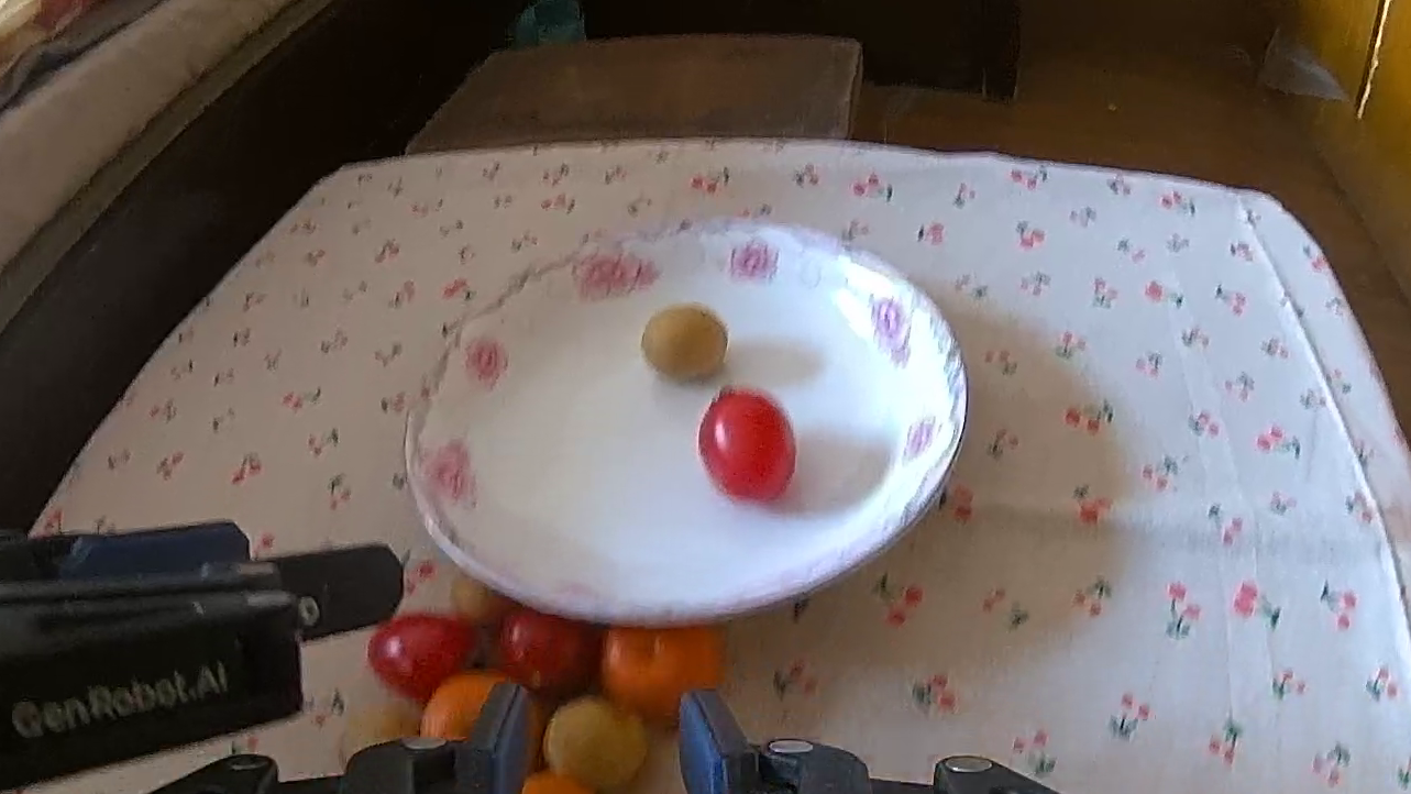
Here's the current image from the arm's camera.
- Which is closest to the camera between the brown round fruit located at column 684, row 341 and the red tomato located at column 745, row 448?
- The red tomato
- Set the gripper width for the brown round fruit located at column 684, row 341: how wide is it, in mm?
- 31 millimeters
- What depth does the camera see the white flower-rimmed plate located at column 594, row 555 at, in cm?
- 25.7 centimeters
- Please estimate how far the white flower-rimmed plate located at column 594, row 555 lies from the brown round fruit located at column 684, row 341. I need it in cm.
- 8.4 centimeters
